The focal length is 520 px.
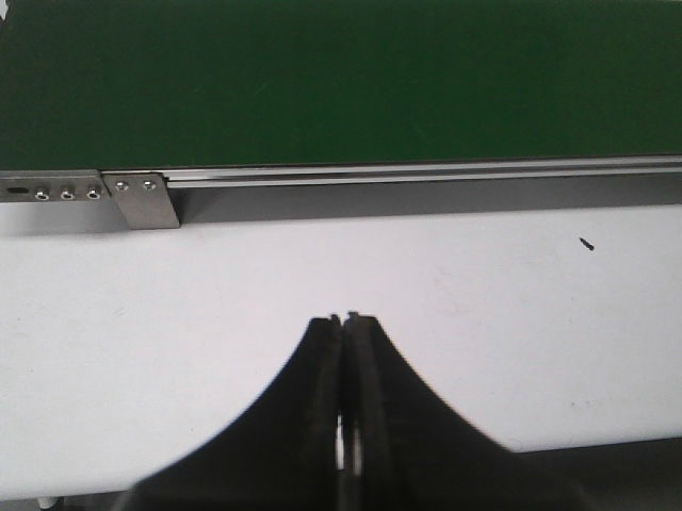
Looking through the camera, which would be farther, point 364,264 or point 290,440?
point 364,264

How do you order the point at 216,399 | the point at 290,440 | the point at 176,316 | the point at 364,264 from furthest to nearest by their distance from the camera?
the point at 364,264
the point at 176,316
the point at 216,399
the point at 290,440

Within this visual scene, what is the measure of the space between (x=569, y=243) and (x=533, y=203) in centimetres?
4.0

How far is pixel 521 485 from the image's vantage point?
0.197 feet

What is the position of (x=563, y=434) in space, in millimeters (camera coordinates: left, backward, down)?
(-139, -331, 127)

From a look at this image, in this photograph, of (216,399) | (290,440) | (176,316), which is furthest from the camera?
(176,316)

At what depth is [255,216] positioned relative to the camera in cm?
38.3

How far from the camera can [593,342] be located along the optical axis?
0.360 m

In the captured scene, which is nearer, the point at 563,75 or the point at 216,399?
the point at 216,399

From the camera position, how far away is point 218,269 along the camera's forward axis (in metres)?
0.361

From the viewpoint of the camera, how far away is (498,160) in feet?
1.120

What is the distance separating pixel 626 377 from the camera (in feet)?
1.151

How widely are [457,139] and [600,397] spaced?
19.2 centimetres

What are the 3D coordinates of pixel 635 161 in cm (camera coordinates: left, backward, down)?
(-19.7, -35.3, -4.7)

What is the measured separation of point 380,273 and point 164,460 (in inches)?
7.04

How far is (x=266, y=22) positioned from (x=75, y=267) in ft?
0.707

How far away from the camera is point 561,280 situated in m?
0.380

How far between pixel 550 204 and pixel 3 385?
39.4cm

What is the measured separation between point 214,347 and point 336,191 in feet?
0.477

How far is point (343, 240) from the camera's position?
38.1cm

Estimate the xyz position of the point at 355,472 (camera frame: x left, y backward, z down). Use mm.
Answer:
(-2, -87, 40)

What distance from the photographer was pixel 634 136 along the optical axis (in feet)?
1.182

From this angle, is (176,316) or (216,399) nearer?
(216,399)
